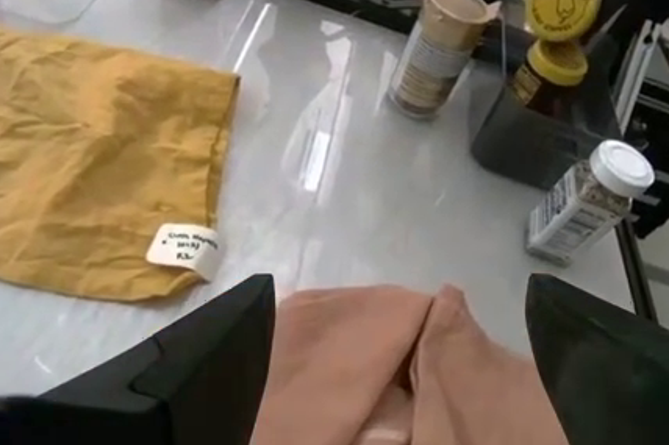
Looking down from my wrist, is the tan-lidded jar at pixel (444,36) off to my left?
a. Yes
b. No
b
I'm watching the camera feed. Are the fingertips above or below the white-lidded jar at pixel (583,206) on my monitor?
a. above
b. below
b
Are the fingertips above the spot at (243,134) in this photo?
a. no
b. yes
a
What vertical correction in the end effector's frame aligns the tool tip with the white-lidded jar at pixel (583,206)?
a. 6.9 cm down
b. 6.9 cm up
a
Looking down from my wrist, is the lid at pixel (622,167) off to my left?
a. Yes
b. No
b
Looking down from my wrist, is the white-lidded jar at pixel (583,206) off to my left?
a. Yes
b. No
b
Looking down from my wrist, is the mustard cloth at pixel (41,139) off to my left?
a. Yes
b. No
a
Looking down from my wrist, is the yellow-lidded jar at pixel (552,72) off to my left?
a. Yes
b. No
b
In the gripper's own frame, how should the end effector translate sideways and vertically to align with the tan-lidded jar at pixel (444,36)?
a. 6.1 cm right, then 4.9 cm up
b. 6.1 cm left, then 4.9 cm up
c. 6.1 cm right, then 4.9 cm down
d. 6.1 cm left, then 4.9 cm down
a
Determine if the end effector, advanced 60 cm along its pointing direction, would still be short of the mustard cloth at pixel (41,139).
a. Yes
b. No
b
